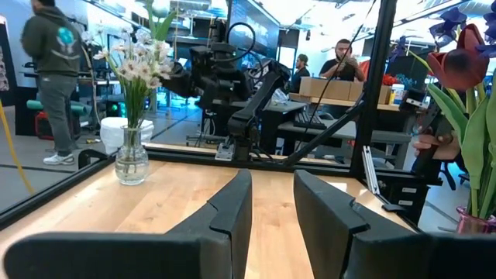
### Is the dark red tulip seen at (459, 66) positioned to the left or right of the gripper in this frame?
right

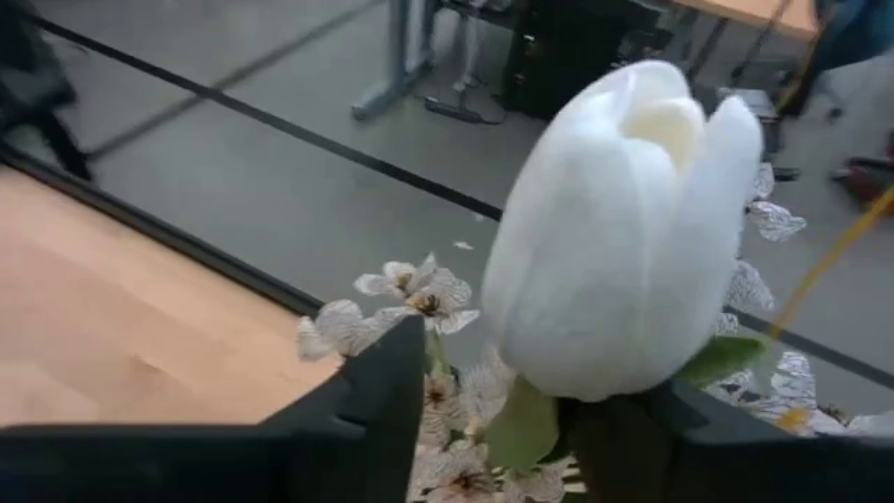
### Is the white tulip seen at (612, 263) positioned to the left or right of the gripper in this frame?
right

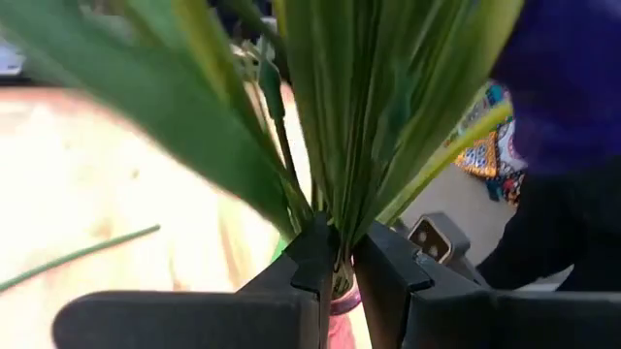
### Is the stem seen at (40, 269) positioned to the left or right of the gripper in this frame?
left

